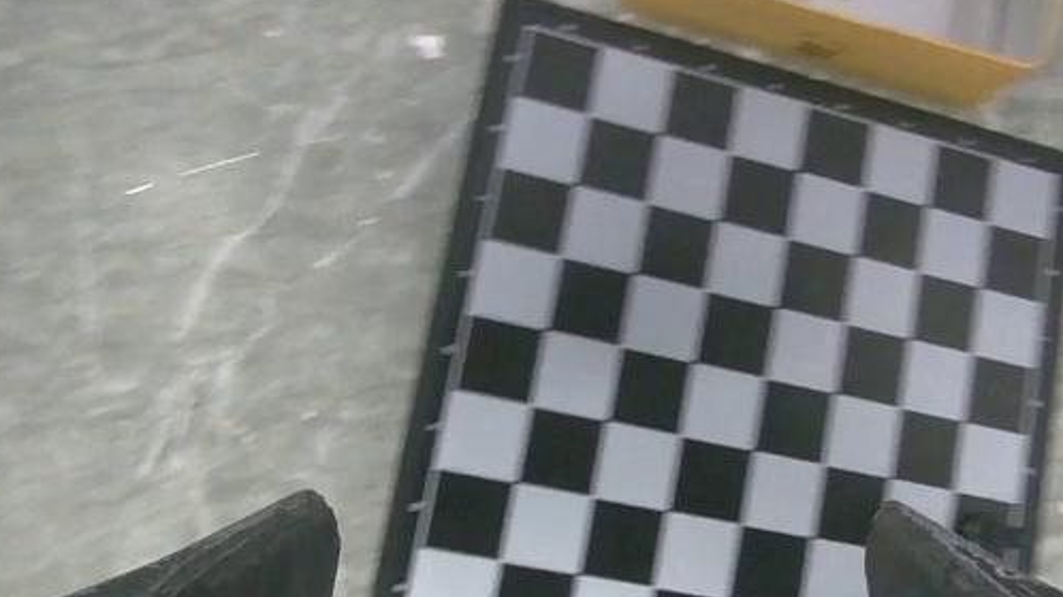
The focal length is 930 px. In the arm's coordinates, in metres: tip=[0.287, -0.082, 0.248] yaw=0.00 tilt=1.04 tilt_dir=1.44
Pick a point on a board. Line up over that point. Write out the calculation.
Board: pixel (741, 355)
Going straight down, the gripper lands at: (495, 522)
Offset right in the image ≈ 0.102 m
Offset up in the image ≈ 0.072 m
Image right, in the arm's axes = (cos(yaw), sin(yaw)) = (cos(0.00), sin(0.00)) = (1.000, 0.000)
Image up, in the arm's axes = (-sin(yaw), cos(yaw)) = (0.000, 1.000)
Move = offset right · image right + offset up · image up = 0.102 · (1.000, 0.000) + 0.072 · (0.000, 1.000) = (0.102, 0.072) m
Goal = tip + move = (0.287, -0.082) + (0.102, 0.072) = (0.389, -0.010) m
Distance to move = √(0.102² + 0.072²) = 0.125 m
Lined up before the move (within 0.02 m)? 0.125 ≥ 0.02, so no
